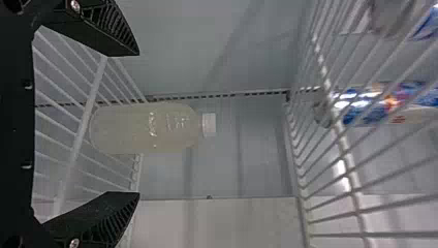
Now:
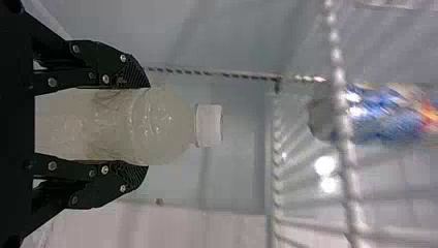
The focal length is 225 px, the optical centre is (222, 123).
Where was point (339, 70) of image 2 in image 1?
[328, 80]
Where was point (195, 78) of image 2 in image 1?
[223, 99]
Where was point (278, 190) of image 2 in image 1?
[301, 175]
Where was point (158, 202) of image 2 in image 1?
[208, 197]
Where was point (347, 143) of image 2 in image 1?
[337, 122]
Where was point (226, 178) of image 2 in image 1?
[258, 173]
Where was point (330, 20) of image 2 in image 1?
[317, 50]
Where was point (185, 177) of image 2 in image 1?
[226, 176]
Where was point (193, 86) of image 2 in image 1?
[222, 106]
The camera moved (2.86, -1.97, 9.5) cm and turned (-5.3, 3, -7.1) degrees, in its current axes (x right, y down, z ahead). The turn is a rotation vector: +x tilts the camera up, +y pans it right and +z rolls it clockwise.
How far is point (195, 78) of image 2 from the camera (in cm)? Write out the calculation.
Match in image 1: (223, 99)
Lens distortion: small
With the camera's turn undone = (223, 99) rotated by (5.3, -3, 7.1) degrees = (215, 77)
Shift in x = 215 - 195 = 20 px
Pixels from centre = 215 - 222 = -7 px
Depth = (focal length * move right - pixels from centre * move ahead) / shift = (225 * 2.86 - (-7) * 9.5) / 20 = (643.5 - (-66.5)) / 20 = 710 / 20 = 35.5 cm
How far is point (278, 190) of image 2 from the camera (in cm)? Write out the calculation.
Match in image 1: (301, 175)
Lens distortion: small
With the camera's turn undone = (301, 175) rotated by (5.3, -3, 7.1) degrees = (281, 161)
Shift in y = 161 - 190 = -29 px
Pixels from centre = 161 - 123 = 38 px
Depth = (focal length * move down - pixels from centre * move ahead) / shift = (225 * (-1.97) - 38 * 9.5) / (-29) = (-443.25 - 361) / (-29) = -804.25 / (-29) = 27.7 cm
